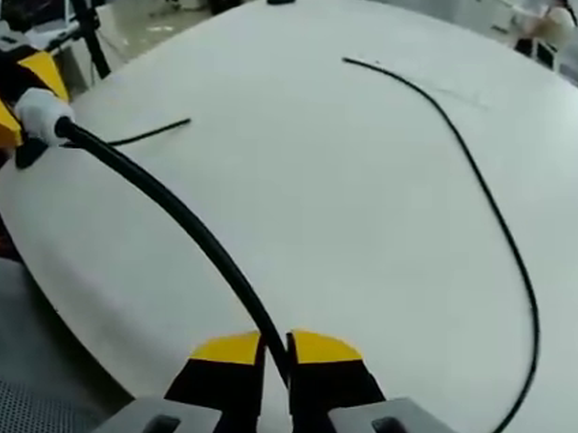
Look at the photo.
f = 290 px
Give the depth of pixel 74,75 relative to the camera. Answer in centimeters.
142.2
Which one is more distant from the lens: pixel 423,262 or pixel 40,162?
pixel 40,162
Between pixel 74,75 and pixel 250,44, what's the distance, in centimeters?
178.0
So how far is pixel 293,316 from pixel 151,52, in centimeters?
64.8
